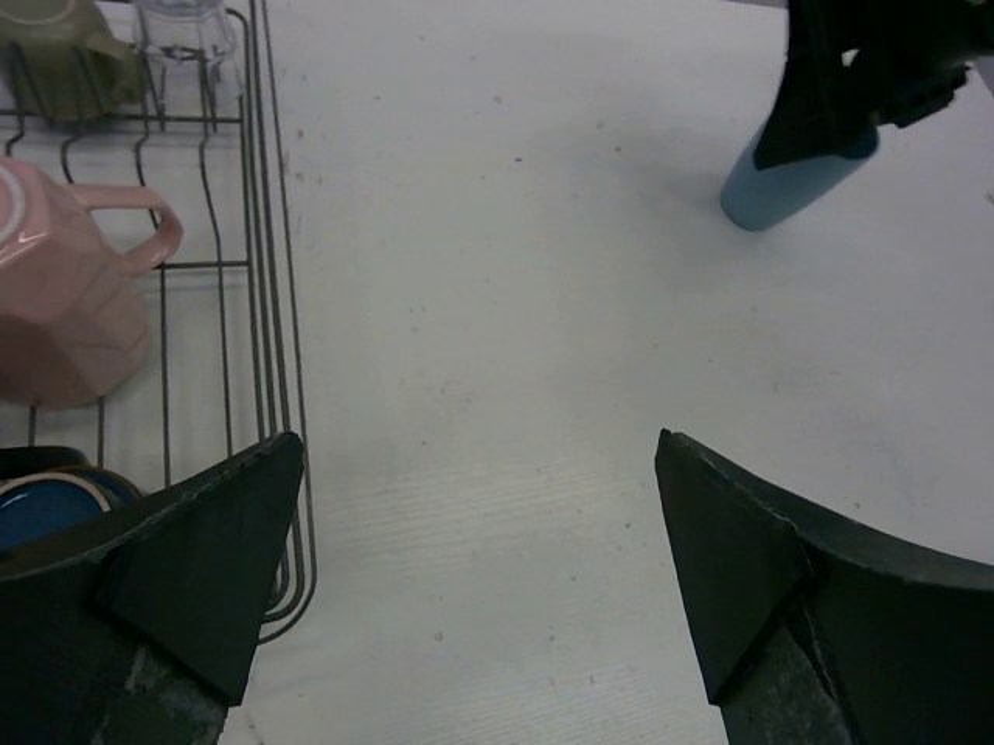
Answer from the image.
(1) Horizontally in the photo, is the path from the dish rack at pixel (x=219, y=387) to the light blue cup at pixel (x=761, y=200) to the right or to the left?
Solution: right
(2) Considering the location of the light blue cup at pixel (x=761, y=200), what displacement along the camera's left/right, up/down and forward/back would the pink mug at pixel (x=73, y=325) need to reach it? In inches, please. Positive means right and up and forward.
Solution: +15.1, +4.6, +8.8
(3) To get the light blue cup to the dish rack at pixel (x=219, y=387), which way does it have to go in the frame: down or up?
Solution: down
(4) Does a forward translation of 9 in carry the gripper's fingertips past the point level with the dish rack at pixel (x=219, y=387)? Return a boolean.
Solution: true
